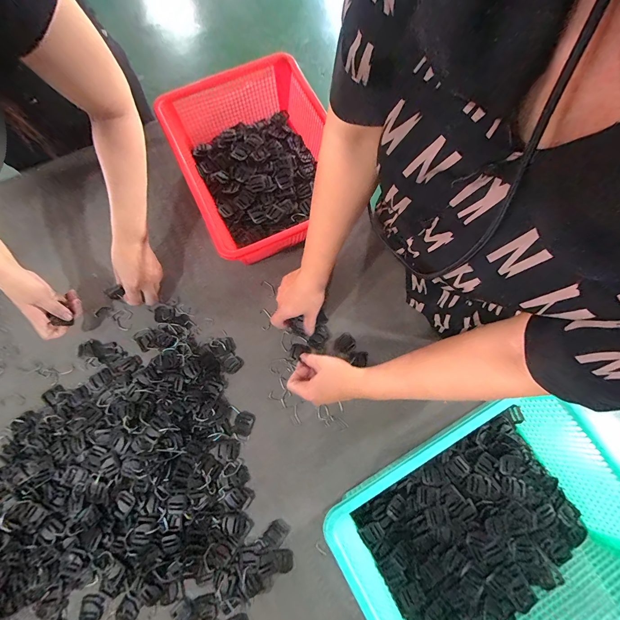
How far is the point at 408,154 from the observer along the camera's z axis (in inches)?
9.91

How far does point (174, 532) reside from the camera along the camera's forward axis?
47.1cm

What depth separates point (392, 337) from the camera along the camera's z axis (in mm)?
549

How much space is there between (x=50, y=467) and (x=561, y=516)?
81.6cm

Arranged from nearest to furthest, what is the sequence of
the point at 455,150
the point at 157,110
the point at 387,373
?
the point at 455,150 → the point at 387,373 → the point at 157,110

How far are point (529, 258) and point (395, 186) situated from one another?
13.0 centimetres

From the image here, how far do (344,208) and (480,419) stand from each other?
33.0 cm

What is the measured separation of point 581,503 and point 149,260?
80.0 centimetres

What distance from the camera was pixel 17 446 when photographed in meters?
0.505

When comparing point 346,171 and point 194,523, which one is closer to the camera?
point 346,171

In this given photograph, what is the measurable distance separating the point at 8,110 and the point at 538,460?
1032 millimetres

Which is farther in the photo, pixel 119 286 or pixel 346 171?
pixel 119 286

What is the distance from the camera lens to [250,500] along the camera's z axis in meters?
0.495

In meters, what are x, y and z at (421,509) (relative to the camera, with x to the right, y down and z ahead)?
(0.171, 0.306, 0.470)

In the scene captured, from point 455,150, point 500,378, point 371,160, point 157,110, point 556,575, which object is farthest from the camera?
point 157,110

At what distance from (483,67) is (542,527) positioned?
61.5 centimetres

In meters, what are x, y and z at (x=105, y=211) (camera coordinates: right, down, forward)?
(-0.402, -0.194, 0.601)

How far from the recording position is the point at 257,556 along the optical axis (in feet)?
1.562

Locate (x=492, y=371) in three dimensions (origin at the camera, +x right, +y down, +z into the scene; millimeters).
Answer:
(192, 65, 320)

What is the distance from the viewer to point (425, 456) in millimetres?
394

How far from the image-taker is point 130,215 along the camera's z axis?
490 mm

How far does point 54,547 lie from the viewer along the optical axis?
0.466 metres

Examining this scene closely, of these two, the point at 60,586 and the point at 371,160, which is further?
the point at 60,586
